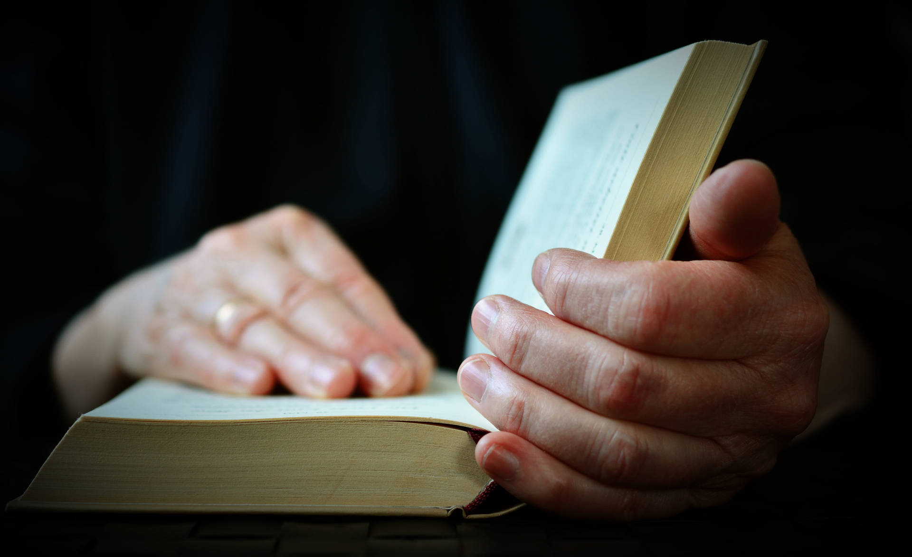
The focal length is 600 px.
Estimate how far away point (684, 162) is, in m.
0.161
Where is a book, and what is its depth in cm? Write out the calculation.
Location: (430, 435)
Opposite edges: (8, 506), (764, 46)
Apparent size = sqrt((764 - 8)**2 + (506 - 46)**2) = 885 px
Actual size ~ 24.0 cm
Depth = focal length * actual size / apparent size = 600 * 24.0 / 885 = 16.3 cm
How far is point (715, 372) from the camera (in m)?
0.161
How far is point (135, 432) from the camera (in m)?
0.161
